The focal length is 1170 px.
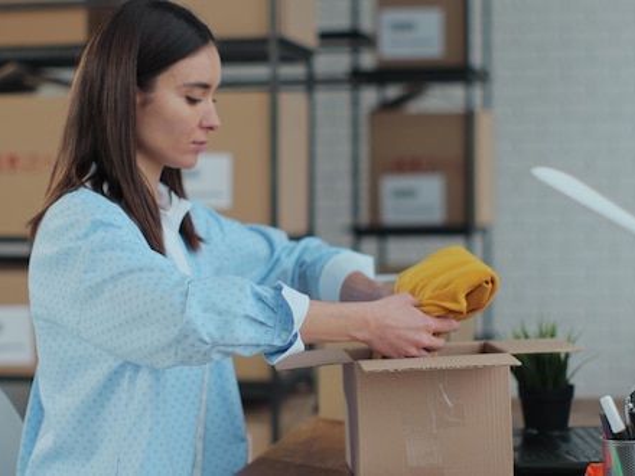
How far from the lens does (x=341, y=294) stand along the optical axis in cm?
204

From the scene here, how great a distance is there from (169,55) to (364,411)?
2.00 ft

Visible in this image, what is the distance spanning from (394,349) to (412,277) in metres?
0.14

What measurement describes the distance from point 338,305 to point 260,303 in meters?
0.12

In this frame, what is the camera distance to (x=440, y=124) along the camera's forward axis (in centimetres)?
397

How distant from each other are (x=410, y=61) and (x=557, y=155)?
5.72ft

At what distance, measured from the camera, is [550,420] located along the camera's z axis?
6.33 feet

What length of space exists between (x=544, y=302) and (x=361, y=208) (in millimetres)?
958

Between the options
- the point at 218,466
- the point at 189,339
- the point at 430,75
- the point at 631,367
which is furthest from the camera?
the point at 631,367

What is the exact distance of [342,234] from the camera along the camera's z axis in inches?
218

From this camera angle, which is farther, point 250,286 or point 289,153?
point 289,153

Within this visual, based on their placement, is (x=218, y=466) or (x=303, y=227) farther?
(x=303, y=227)

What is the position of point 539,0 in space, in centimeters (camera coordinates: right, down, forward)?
(103, -110, 548)

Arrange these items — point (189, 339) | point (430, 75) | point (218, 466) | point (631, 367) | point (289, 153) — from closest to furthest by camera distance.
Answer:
1. point (189, 339)
2. point (218, 466)
3. point (289, 153)
4. point (430, 75)
5. point (631, 367)

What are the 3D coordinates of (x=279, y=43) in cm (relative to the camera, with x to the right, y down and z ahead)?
(-11, -54, 327)

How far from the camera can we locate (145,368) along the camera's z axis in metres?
1.63

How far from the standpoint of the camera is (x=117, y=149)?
1.70 metres

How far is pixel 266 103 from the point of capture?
10.5 feet

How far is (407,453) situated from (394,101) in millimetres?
2990

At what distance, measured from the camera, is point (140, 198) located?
1.71m

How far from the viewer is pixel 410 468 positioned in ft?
4.90

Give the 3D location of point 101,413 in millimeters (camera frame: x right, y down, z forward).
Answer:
(-304, 247, 1647)

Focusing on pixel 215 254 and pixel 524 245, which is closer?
pixel 215 254
